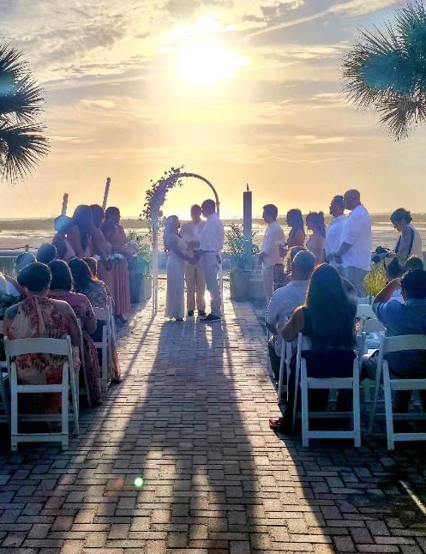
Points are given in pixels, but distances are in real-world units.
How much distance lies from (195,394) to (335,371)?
2.08m

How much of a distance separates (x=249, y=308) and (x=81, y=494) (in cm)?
1042

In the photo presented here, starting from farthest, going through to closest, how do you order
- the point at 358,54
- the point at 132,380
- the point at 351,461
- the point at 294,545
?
the point at 358,54 → the point at 132,380 → the point at 351,461 → the point at 294,545

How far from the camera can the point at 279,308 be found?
23.3 ft

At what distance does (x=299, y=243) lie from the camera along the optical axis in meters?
12.3

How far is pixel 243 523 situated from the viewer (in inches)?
174

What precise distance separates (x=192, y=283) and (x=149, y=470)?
8.36m

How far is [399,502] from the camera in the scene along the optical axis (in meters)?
4.74

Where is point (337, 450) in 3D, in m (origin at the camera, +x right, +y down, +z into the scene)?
(0.96, 1.34, 5.85)

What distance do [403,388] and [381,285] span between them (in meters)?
8.04

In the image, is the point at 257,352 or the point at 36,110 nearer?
the point at 257,352

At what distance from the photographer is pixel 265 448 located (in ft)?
19.3

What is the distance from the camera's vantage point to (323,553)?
404cm

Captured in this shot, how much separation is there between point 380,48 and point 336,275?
9720mm

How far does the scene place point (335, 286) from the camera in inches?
238

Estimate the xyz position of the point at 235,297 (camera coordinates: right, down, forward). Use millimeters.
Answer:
(506, 455, 16980)

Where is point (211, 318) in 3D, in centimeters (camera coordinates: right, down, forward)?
(-3, 73, 1314)

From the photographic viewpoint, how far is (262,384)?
813 centimetres

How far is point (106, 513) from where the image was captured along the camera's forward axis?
14.9 feet

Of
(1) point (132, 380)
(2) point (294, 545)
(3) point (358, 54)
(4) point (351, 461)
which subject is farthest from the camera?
(3) point (358, 54)

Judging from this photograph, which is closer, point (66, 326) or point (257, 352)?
point (66, 326)

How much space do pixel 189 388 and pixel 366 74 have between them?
29.5 feet

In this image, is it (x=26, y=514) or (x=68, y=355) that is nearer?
(x=26, y=514)
